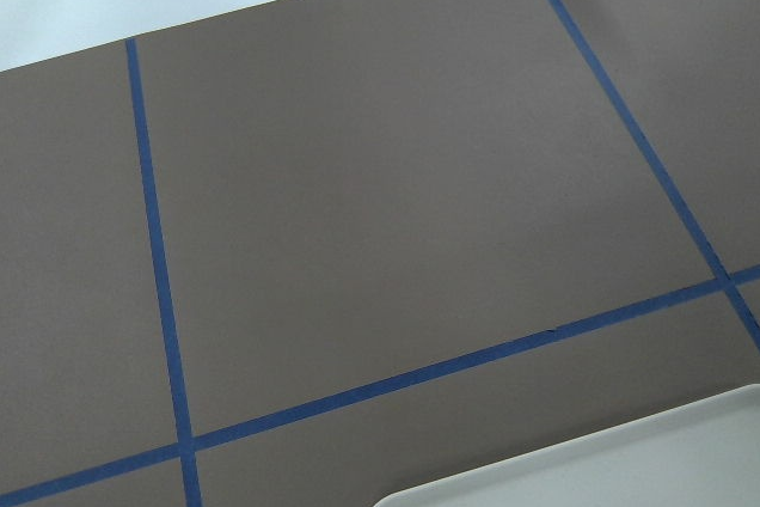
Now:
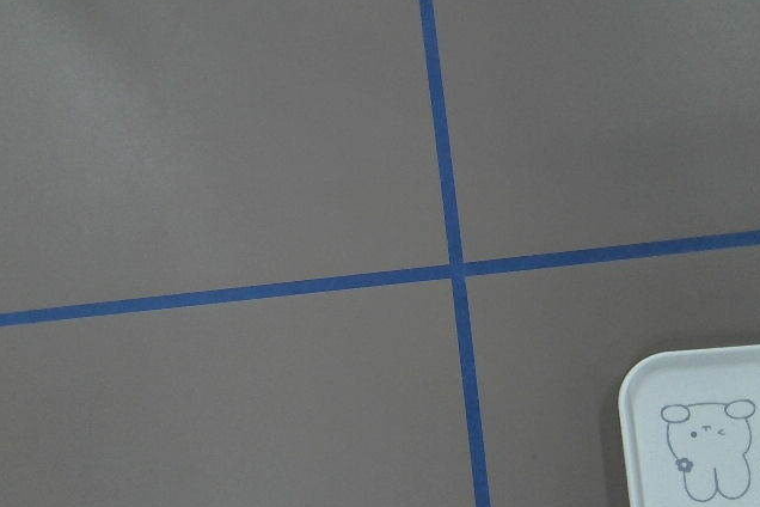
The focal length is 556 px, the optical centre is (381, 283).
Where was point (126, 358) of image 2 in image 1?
out of view
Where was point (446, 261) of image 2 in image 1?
[174, 439]
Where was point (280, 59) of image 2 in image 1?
[11, 270]
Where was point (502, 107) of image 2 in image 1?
[222, 281]
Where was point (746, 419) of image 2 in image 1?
out of view
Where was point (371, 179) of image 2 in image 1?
[97, 369]
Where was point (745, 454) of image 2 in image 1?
out of view
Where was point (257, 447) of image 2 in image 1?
out of view
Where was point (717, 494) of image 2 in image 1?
out of view
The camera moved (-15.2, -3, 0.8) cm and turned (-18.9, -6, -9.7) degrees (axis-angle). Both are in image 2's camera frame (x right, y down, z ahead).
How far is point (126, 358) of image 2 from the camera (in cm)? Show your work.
Same point in image 1: out of view, so can't triangulate
Estimated depth ≈ 41.5 cm
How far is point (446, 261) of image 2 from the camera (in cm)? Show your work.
Same point in image 1: (174, 439)
Lens distortion: small
Corrected for the turn = (174, 439) rotated by (18.9, 6, 9.7) degrees = (236, 220)
Shift in x = 236 - 446 = -210 px
Pixels from centre = 236 - 381 = -145 px
Depth = (focal length · move right - pixels from centre · move ahead) / shift = (556 · (-15.2) - (-145) · 0.8) / (-210) = (-8451.2 - (-116)) / (-210) = -8335.2 / (-210) = 39.7 cm
